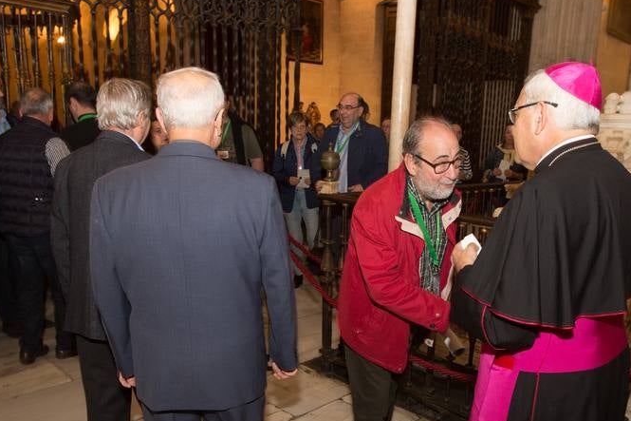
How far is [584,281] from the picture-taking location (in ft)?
4.66

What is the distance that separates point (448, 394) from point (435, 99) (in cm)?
656

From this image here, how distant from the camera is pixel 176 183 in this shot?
1651mm

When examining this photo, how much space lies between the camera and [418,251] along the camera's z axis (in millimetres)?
2379

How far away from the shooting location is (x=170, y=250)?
1651mm

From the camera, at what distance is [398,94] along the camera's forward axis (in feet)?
12.0

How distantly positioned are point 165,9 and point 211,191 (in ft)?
16.6

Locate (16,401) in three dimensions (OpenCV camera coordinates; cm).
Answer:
(-192, 124, 361)

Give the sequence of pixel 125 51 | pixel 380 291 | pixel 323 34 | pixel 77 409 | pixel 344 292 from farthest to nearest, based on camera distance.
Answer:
pixel 323 34 → pixel 125 51 → pixel 77 409 → pixel 344 292 → pixel 380 291

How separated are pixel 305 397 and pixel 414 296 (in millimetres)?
1837

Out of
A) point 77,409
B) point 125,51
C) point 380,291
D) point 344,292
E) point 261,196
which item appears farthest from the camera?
point 125,51

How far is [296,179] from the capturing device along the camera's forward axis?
6282mm

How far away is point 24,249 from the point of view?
162 inches

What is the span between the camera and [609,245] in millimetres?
1414

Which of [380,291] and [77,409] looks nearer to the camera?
[380,291]

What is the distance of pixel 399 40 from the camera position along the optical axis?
3.60 meters

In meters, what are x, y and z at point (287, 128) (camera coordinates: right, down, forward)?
(-0.33, -0.99, 7.30)

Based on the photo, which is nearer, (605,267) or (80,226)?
(605,267)

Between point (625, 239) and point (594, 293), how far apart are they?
190mm

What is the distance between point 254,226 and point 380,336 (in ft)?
3.12

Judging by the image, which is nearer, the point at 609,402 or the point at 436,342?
the point at 609,402

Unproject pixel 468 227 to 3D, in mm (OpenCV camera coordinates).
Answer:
(1010, 123, 3662)

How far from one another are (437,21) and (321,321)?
5.76m
